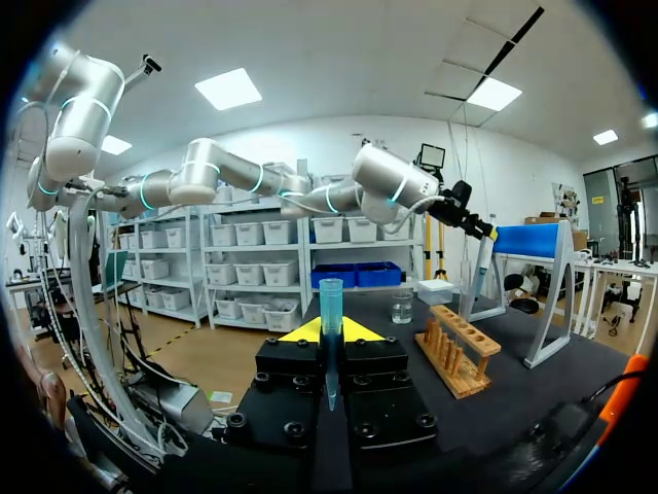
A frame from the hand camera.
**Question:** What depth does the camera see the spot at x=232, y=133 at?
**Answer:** 266.0 cm.

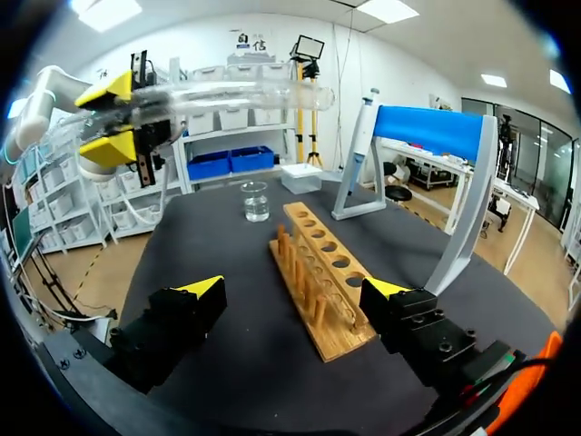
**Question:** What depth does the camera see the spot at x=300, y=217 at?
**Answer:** 31.1 cm.

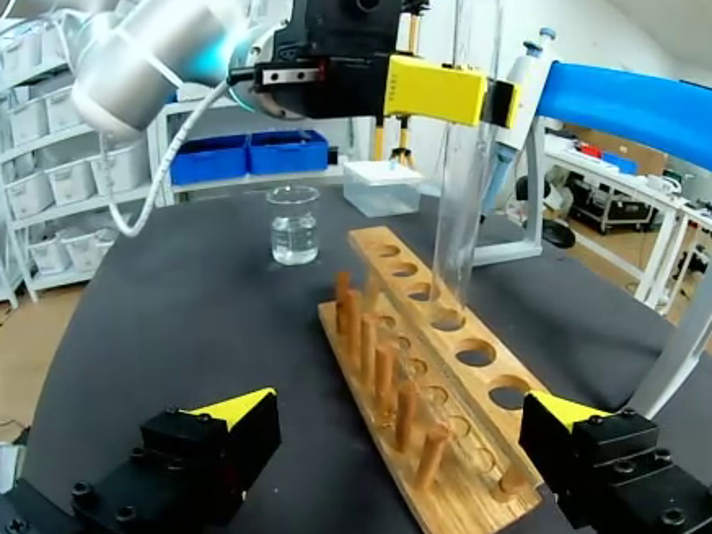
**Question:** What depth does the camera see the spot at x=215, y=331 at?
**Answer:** 30.8 cm.

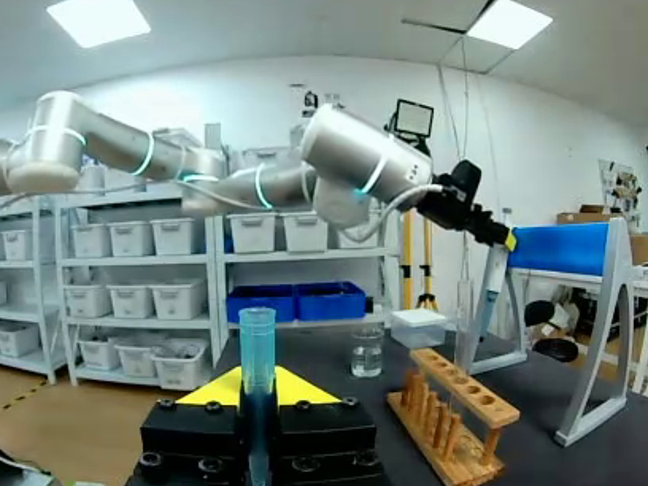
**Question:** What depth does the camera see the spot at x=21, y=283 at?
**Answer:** 216.1 cm.

